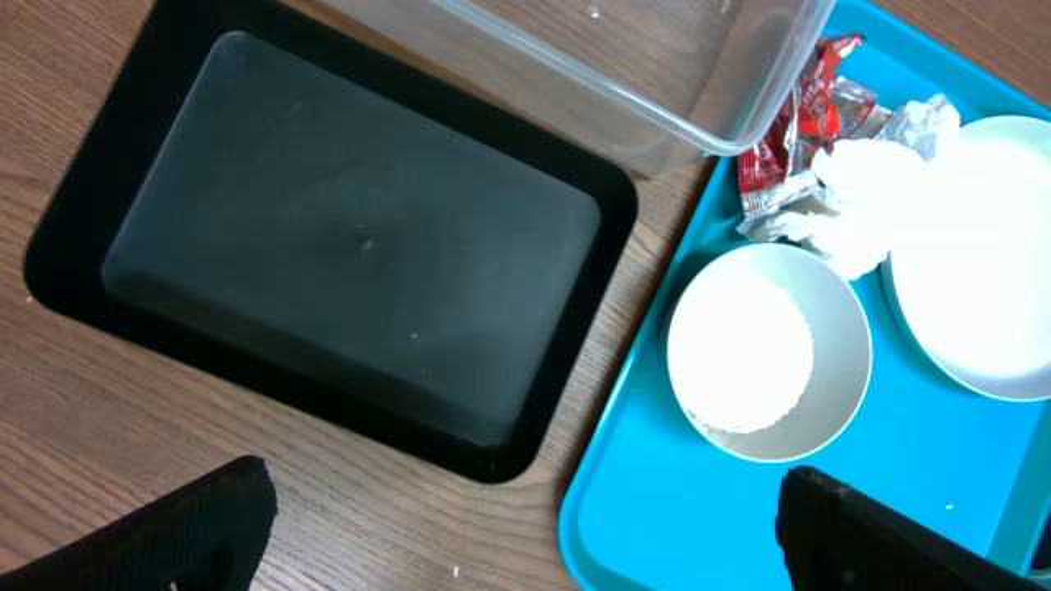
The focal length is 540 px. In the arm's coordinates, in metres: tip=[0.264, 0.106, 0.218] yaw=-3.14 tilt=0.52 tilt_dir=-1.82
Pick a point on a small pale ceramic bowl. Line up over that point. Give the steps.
Small pale ceramic bowl: pixel (779, 263)
Going straight down, the gripper lands at: (472, 372)
Error right in the picture ~ 0.176 m
Error up in the picture ~ 0.066 m
Picture right, in the arm's axes = (cos(yaw), sin(yaw)) = (cos(-3.14), sin(-3.14)) = (-1.000, -0.002)
Picture up, in the arm's axes = (-sin(yaw), cos(yaw)) = (0.002, -1.000)
Move = error right * picture right + error up * picture up = 0.176 * (-1.000, -0.002) + 0.066 * (0.002, -1.000) = (-0.176, -0.066) m
Target = tip + move = (0.264, 0.106) + (-0.176, -0.066) = (0.088, 0.040) m
Length of the move = sqrt((-0.176)**2 + (-0.066)**2) = 0.188 m
Lined up to begin with (within 0.02 m)? 0.188 >= 0.02, so no
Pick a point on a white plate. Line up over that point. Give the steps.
White plate: pixel (969, 271)
Going straight down, the gripper lands at: (472, 372)
Error right in the picture ~ 0.335 m
Error up in the picture ~ 0.066 m
Picture right, in the arm's axes = (cos(yaw), sin(yaw)) = (cos(-3.14), sin(-3.14)) = (-1.000, -0.002)
Picture up, in the arm's axes = (-sin(yaw), cos(yaw)) = (0.002, -1.000)
Move = error right * picture right + error up * picture up = 0.335 * (-1.000, -0.002) + 0.066 * (0.002, -1.000) = (-0.335, -0.067) m
Target = tip + move = (0.264, 0.106) + (-0.335, -0.067) = (-0.071, 0.039) m
Length of the move = sqrt((-0.335)**2 + (-0.067)**2) = 0.342 m
Lined up to begin with (within 0.02 m)? 0.342 >= 0.02, so no
